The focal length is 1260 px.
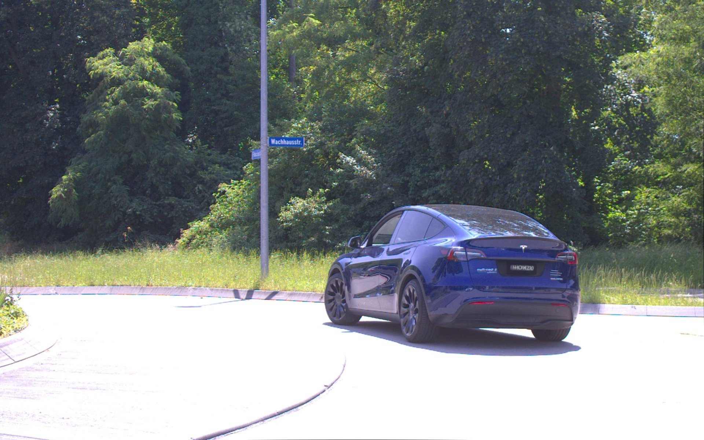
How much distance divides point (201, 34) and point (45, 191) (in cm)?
973

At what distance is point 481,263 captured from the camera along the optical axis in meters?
13.4

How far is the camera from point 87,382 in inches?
409

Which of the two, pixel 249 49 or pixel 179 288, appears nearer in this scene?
pixel 179 288

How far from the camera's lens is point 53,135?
178 ft

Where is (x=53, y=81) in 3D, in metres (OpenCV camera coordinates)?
(-12.90, -5.77, 54.73)

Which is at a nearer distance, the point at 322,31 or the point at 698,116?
the point at 698,116

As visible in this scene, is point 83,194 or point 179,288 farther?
point 83,194

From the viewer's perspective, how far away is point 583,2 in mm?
33396

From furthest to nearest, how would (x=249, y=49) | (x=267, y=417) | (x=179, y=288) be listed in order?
(x=249, y=49) > (x=179, y=288) > (x=267, y=417)

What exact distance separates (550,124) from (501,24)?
313 cm

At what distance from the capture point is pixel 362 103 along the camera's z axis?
4321 cm

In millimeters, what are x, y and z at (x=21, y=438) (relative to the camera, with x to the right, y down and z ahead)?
(-2048, 1379, 7833)

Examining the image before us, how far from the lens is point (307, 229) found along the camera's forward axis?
3612cm

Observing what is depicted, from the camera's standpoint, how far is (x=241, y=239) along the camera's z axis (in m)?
38.3

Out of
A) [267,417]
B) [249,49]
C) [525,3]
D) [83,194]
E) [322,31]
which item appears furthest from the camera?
[249,49]

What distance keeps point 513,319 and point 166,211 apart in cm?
3532

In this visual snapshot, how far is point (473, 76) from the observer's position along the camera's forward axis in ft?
117

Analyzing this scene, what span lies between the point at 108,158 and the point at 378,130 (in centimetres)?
1434

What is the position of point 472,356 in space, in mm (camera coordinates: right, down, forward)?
(1280, 1455, 13064)

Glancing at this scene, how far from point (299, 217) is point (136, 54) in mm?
17384

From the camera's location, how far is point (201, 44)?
184ft

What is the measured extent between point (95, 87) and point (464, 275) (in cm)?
4531
